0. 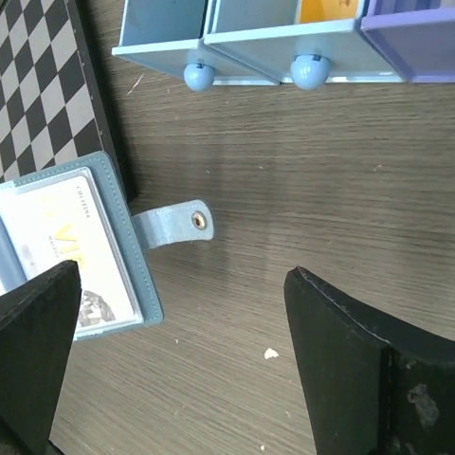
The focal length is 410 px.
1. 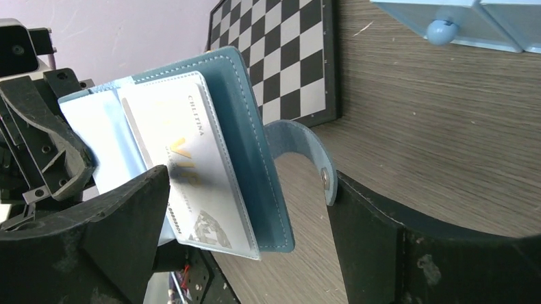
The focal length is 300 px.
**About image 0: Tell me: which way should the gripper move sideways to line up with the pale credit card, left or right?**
left

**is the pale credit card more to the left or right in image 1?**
left

